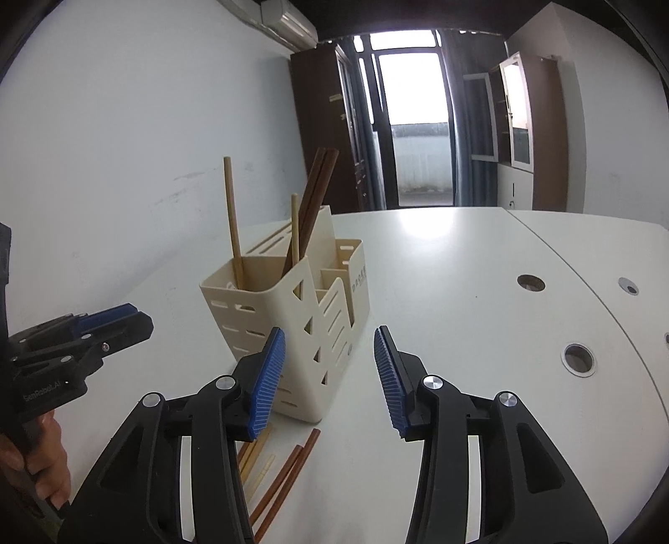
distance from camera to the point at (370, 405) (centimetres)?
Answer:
23.5 centimetres, roughly.
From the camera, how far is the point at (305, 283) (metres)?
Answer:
Estimated at 0.190 metres.
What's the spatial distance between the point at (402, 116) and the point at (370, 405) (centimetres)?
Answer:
Approximately 320.6 centimetres.
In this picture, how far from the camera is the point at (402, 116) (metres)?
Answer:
2.598 metres, roughly.
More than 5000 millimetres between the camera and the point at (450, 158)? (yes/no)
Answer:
no
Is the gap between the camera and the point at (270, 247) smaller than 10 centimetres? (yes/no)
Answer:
no
